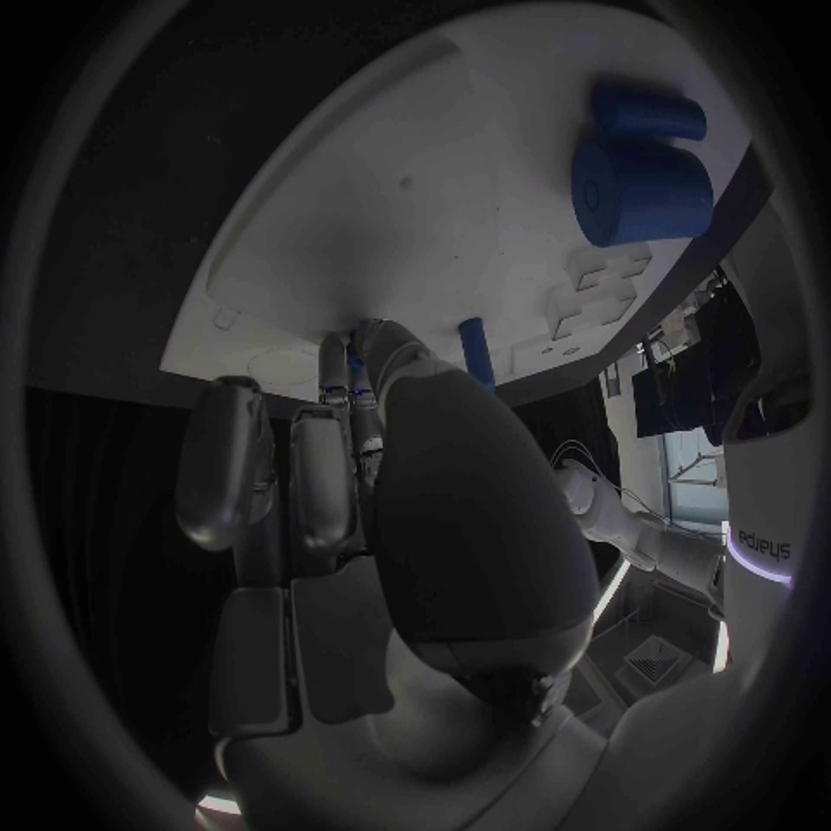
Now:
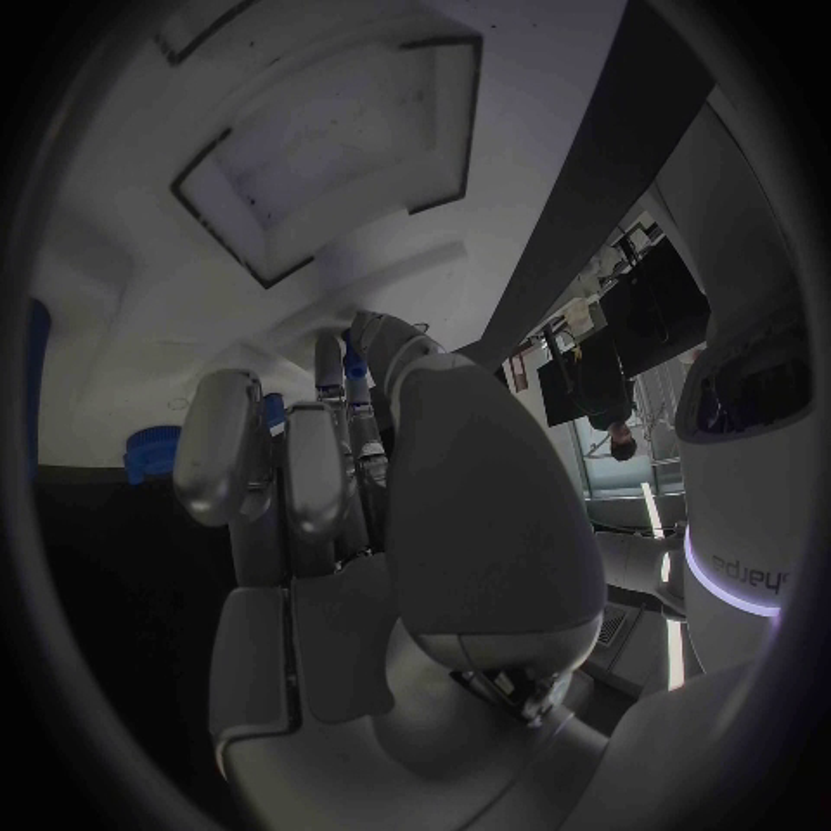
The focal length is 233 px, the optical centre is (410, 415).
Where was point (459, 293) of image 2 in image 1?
[597, 335]
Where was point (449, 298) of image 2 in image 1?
[592, 337]
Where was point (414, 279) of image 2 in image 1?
[583, 332]
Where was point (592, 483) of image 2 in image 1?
[675, 512]
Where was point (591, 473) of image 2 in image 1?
[674, 500]
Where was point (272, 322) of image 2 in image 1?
[521, 342]
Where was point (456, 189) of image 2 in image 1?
[615, 318]
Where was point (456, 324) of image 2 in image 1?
[587, 346]
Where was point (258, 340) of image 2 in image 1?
[509, 348]
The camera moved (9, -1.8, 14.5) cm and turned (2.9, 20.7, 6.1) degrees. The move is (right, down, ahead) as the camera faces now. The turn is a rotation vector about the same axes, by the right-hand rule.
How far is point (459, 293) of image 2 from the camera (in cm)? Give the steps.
Same point in image 1: (597, 335)
Lens distortion: too large to triangulate
Estimated depth ≈ 14.4 cm
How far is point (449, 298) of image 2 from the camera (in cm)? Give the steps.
Same point in image 1: (592, 337)
Lens distortion: too large to triangulate
Estimated depth ≈ 14.4 cm
